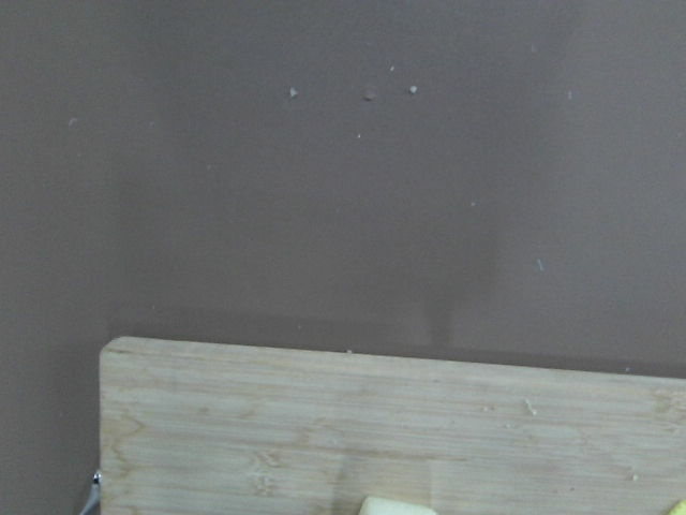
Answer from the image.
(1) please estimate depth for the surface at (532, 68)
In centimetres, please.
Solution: 20.8 cm
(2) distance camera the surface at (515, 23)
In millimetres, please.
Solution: 205 mm
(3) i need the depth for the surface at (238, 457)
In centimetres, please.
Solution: 21.7 cm
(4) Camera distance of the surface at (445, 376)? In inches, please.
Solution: 8.4 in
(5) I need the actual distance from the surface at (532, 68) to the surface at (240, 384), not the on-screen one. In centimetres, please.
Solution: 18.2 cm
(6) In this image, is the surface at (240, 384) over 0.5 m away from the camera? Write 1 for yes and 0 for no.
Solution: 0
